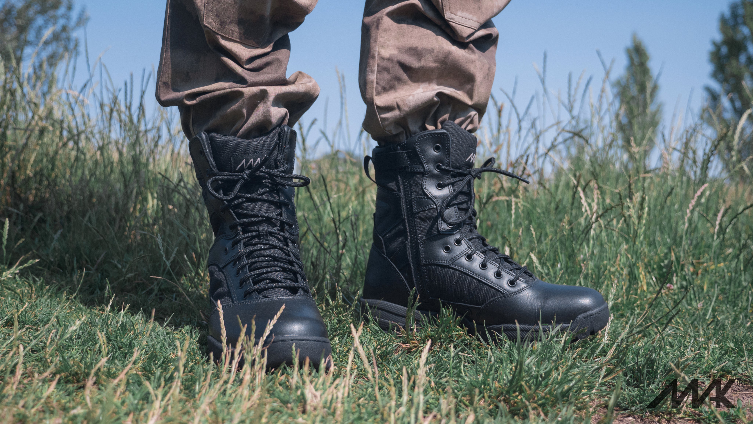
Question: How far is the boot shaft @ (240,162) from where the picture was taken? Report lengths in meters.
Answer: 0.656

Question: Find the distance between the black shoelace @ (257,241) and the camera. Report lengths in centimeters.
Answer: 65.5

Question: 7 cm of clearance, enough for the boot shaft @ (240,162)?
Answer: No.

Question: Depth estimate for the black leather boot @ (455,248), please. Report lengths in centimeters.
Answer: 68.7

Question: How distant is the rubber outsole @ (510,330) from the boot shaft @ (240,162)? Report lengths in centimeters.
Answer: 35.9

